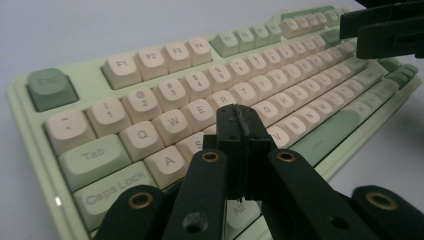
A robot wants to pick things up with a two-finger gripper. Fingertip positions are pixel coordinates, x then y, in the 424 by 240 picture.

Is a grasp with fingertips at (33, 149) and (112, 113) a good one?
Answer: No

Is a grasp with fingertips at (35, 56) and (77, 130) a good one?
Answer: No

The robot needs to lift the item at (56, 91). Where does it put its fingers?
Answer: [[2, 105], [92, 80]]

